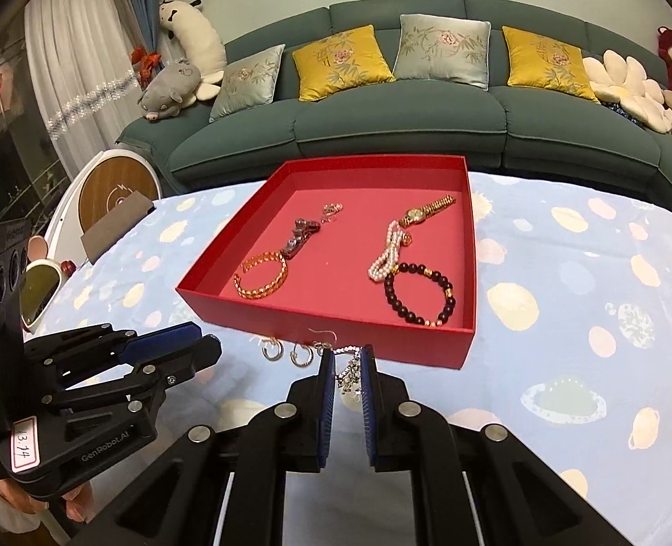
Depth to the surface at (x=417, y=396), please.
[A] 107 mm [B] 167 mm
[B]

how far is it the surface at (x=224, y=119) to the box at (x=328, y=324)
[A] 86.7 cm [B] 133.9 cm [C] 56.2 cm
[B]

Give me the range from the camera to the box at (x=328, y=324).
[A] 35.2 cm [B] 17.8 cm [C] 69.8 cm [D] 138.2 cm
[B]

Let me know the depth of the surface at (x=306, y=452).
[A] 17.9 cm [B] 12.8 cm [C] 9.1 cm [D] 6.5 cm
[D]

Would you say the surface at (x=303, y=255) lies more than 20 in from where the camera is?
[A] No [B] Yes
[A]

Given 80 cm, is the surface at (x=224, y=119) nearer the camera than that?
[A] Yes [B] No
[B]

